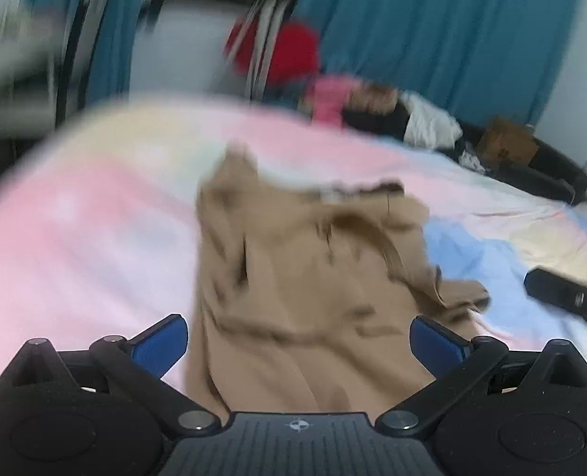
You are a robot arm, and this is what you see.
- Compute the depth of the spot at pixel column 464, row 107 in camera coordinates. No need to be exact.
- 1702 millimeters
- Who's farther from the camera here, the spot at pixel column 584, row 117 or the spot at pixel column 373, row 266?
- The spot at pixel column 584, row 117
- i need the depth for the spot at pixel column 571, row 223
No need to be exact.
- 797 millimeters
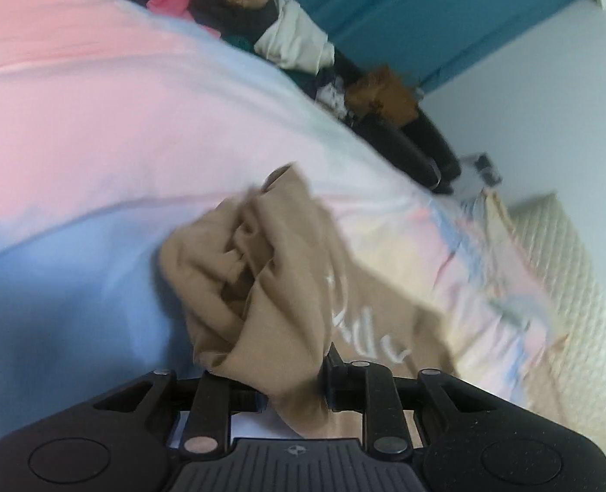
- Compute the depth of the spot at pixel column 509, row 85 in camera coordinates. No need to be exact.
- 1322 millimeters
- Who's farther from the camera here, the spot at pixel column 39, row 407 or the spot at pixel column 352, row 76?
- The spot at pixel column 352, row 76
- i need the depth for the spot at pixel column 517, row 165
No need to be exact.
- 1260 millimeters
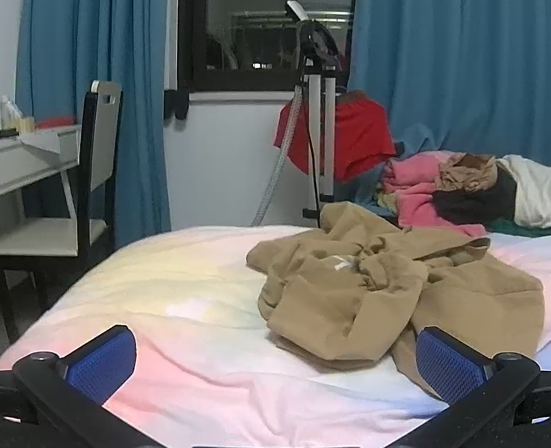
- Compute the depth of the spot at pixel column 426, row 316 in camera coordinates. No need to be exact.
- 455 millimeters
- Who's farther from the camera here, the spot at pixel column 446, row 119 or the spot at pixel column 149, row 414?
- The spot at pixel column 446, row 119
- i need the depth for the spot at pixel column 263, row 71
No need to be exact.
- 1783 millimeters
